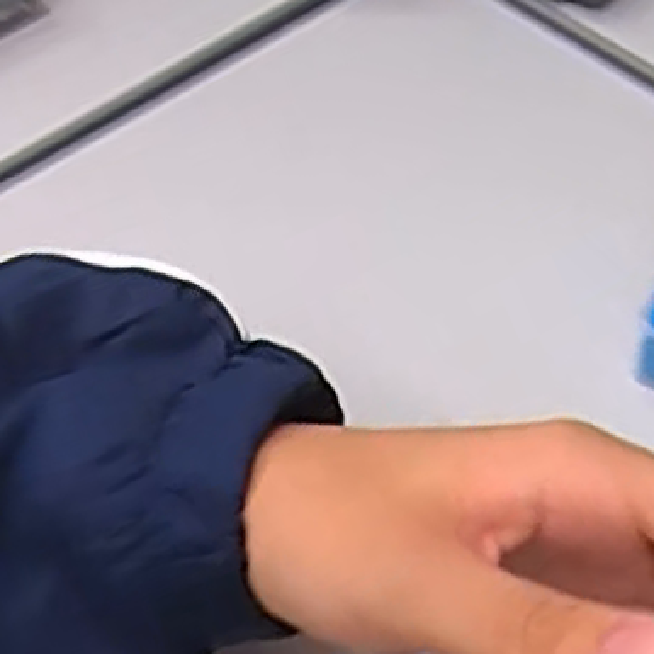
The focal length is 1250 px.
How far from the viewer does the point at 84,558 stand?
0.28 metres

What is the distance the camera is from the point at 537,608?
22.6 centimetres

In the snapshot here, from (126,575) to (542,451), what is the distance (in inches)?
3.67

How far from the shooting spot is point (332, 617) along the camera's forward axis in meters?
0.25

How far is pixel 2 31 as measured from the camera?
20.90 inches

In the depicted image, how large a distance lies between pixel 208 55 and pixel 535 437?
317 millimetres

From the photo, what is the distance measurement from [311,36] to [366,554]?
33.5 cm

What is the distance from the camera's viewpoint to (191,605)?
0.27 m

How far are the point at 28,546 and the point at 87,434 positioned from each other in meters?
0.03

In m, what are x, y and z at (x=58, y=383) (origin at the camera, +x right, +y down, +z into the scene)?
(-0.064, 0.013, 0.300)

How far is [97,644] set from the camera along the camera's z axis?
0.914 feet

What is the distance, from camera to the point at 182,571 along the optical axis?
0.27 meters

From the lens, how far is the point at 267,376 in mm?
302

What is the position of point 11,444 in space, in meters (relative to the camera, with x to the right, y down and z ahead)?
(-0.072, 0.027, 0.291)

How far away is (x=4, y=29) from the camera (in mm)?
531

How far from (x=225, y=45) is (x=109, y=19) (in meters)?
0.05

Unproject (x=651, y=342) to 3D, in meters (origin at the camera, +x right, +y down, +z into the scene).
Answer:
(0.105, 0.005, 0.404)
